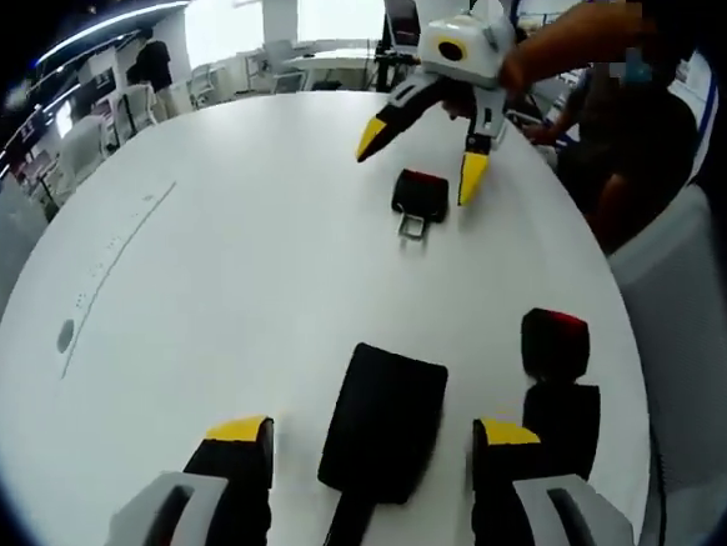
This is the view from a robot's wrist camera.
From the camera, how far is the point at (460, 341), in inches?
6.6in.
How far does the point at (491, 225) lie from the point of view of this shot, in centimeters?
24.8cm.
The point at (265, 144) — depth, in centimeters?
35.8cm.
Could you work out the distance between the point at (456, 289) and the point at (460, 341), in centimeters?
4.5cm.
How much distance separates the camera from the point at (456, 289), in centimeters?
19.5cm.
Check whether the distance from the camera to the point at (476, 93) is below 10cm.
No.
